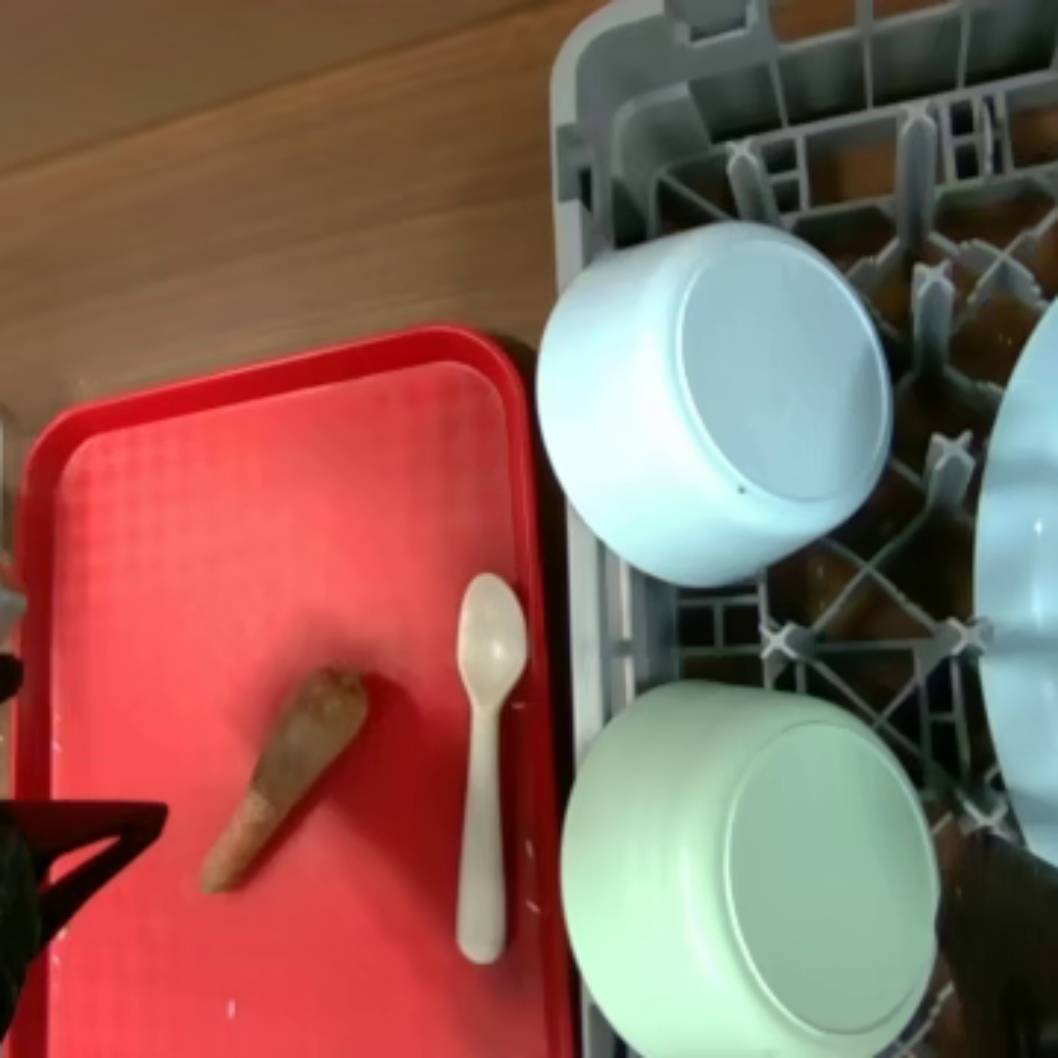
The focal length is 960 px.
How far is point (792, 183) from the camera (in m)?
0.383
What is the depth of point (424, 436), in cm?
44.3
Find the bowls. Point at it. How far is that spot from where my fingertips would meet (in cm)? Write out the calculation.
Where the fingertips would meet: at (484, 876), depth ≈ 9.5 cm
Bowls: at (715, 398), depth ≈ 27.0 cm
Ahead = object depth − fingertip depth = 27.0 − 9.5 = 17.5 cm
Right of the fingertips ≈ 6.5 cm
Down from the fingertips ≈ -7.1 cm
Straight-line distance = √(ahead² + right² + down²) = √(17.5² + 6.5² + (-7.1)²) = 20.0 cm
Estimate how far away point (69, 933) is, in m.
0.483
